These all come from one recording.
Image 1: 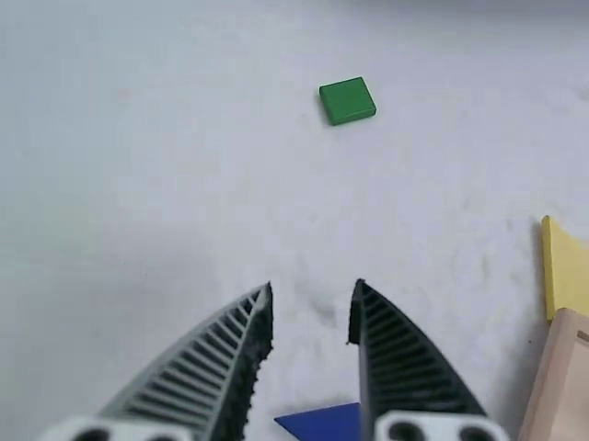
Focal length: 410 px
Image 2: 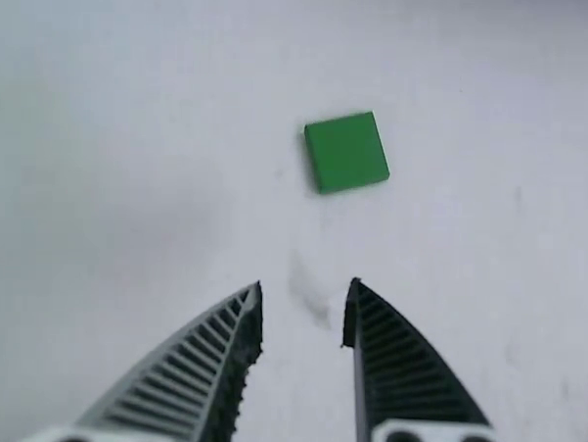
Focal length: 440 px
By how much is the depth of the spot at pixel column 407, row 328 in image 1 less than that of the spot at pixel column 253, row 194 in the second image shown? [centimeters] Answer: 11 cm
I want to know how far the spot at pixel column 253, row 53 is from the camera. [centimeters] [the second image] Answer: 23 cm
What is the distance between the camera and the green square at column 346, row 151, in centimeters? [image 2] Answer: 22 cm
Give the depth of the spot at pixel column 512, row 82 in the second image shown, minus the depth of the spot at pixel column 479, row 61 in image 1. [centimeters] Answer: -10 cm
